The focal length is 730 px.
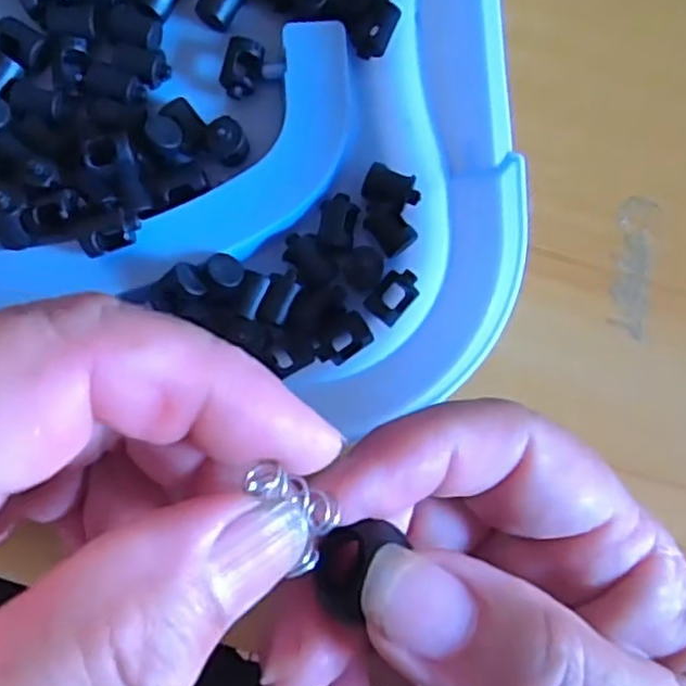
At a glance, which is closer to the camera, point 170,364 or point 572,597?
point 170,364

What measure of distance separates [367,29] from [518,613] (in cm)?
15.0

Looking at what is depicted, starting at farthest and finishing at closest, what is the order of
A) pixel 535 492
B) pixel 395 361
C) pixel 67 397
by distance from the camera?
pixel 395 361, pixel 535 492, pixel 67 397

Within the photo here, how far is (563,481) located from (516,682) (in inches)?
1.45

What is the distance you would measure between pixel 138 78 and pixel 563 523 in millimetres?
151

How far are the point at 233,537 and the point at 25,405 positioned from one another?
0.03 metres

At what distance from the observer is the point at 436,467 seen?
0.405 ft

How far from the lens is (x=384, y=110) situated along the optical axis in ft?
0.65

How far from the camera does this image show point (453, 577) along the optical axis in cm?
11.8

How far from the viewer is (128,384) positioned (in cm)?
9.3

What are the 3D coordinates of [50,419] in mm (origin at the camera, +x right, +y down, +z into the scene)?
(-35, 9, 88)

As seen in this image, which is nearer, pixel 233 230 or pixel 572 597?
pixel 572 597

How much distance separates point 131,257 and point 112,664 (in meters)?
0.12

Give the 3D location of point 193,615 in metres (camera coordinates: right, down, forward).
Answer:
(-0.020, 0.036, 0.096)

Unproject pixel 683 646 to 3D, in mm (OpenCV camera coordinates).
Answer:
(63, 56, 133)

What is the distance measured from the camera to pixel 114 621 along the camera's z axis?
8.9cm

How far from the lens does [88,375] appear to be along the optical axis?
90 mm

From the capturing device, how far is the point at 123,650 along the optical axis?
0.09m

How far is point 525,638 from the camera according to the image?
0.11 m

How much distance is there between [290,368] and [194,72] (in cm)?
8.6

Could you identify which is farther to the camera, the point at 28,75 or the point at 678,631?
the point at 28,75

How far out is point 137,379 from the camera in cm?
9.3

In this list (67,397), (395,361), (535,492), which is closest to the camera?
(67,397)
